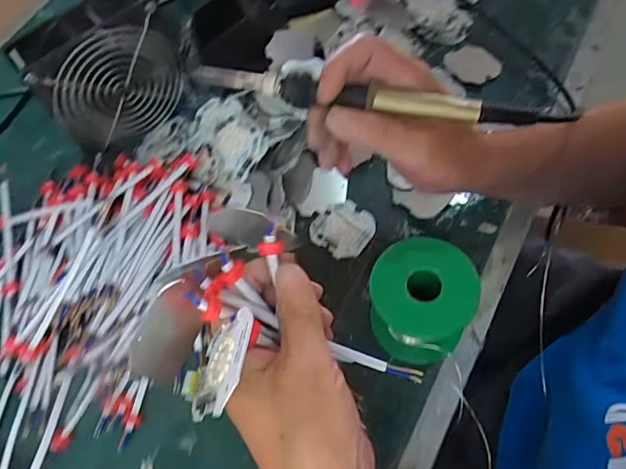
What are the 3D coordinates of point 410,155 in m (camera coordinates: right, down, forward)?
(0.057, -0.047, 0.285)

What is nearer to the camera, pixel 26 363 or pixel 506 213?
pixel 26 363

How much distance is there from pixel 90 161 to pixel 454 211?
0.34 meters

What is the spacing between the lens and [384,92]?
0.913ft

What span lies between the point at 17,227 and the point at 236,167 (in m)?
0.20

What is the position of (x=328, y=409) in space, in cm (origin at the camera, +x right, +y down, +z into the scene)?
(0.7, 7.7, 21.1)

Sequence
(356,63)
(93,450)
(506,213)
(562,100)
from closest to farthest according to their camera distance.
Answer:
1. (356,63)
2. (93,450)
3. (506,213)
4. (562,100)

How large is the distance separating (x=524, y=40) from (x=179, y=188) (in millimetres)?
366

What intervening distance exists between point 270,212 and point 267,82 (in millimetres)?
141

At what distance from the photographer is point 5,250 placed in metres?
0.41

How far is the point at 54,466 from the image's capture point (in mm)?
340

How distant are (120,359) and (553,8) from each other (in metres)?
0.53

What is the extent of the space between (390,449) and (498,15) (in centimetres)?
42.8

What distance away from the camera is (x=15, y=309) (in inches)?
15.33

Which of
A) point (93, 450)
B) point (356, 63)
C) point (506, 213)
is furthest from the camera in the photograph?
point (506, 213)

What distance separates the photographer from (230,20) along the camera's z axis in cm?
42.1

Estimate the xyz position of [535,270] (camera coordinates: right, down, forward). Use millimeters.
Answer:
(224, 36, 486)

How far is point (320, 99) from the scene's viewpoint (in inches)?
10.98

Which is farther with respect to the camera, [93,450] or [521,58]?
[521,58]

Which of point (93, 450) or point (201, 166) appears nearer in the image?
point (93, 450)

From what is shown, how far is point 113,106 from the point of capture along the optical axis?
41.8 centimetres

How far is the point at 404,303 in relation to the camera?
1.013ft

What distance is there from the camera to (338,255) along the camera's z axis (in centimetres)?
39.8
